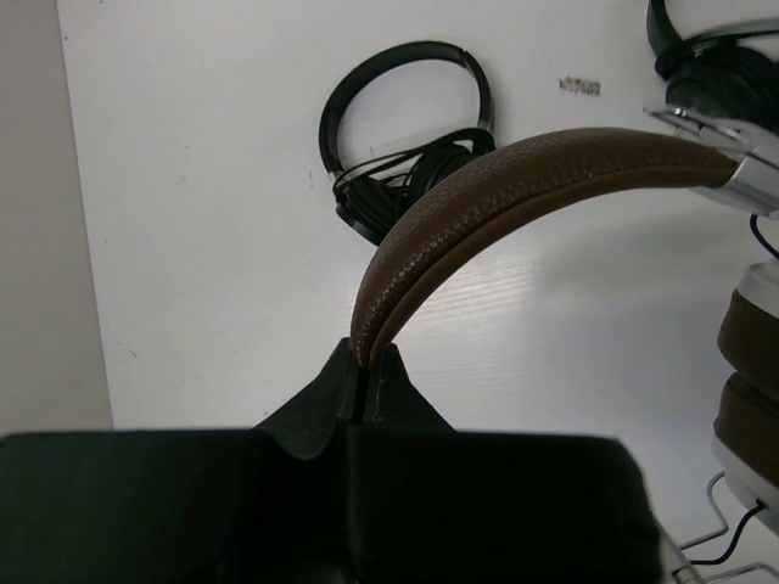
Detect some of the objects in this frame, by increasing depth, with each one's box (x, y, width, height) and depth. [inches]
1. black headphones: [646, 0, 133, 133]; 11.1 in
2. black headphones: [319, 41, 176, 204]; 14.1 in

